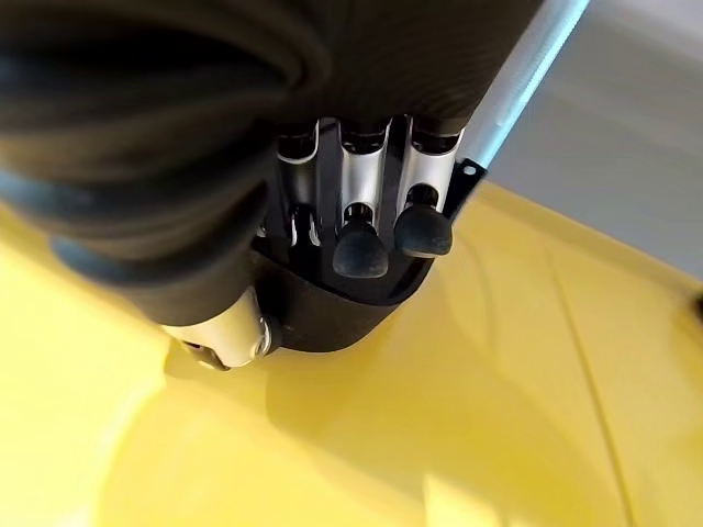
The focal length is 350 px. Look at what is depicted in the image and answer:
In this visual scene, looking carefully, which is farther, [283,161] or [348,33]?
[283,161]

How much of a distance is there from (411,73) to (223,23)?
0.04m

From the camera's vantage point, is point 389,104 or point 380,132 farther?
point 380,132

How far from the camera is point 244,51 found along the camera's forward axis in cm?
5.4

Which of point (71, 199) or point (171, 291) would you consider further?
point (171, 291)

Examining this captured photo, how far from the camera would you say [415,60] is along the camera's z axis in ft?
0.23

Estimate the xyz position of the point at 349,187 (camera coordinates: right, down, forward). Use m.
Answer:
(0.006, -0.035, 0.131)

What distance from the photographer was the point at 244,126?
6.5 centimetres

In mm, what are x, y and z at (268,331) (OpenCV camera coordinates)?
(-27, 21, 141)

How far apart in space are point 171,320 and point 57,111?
5.9cm

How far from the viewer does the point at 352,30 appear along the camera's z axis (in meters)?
0.06

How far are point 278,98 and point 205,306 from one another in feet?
0.18

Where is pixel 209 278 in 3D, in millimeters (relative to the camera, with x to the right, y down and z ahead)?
(-29, -1, 80)

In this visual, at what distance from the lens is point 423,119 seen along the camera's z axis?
0.10 m

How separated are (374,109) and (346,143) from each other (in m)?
0.04

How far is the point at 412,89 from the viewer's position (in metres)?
0.08

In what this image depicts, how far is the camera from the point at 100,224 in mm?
57

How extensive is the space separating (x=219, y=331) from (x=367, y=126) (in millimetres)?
81

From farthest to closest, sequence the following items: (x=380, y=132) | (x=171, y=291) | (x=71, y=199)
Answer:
(x=380, y=132)
(x=171, y=291)
(x=71, y=199)

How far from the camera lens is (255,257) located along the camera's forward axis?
0.12 meters

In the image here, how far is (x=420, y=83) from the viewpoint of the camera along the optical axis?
3.03 inches

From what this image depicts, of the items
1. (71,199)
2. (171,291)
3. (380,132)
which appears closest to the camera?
(71,199)

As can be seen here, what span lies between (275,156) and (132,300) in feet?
0.16
